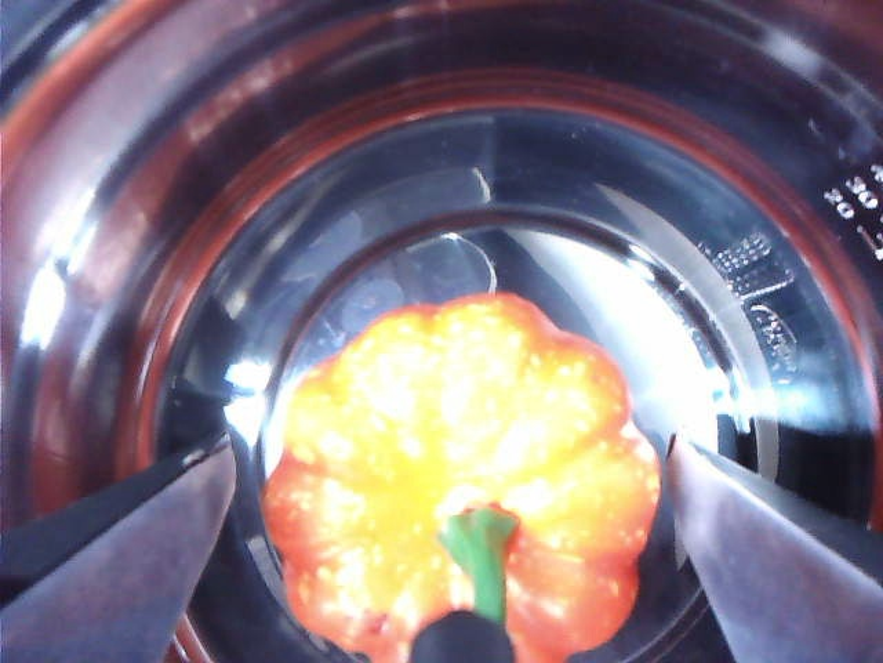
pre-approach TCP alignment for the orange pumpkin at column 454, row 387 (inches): right by 0.0; up by 1.0
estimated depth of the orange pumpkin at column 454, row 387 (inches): 4.2
